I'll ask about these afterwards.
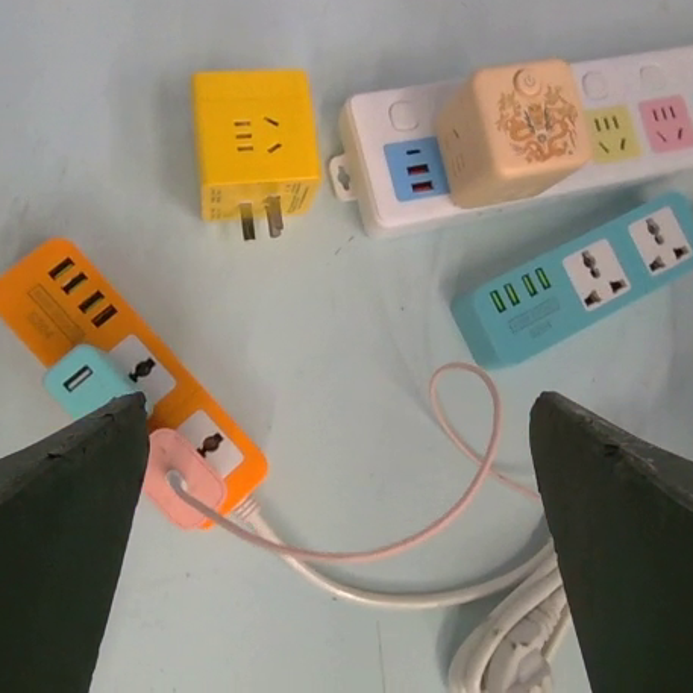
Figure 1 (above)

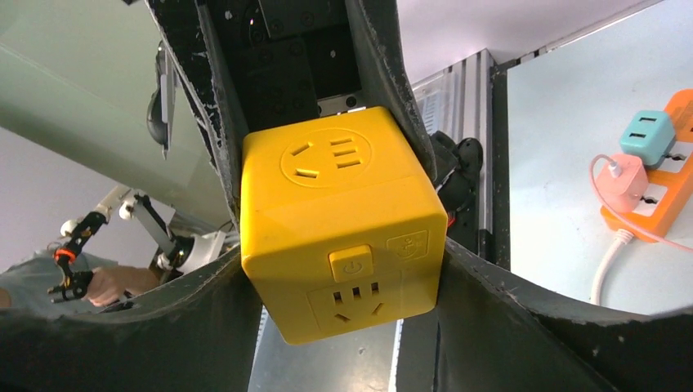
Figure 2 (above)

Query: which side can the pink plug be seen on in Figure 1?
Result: Left.
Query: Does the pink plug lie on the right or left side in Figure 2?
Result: Right.
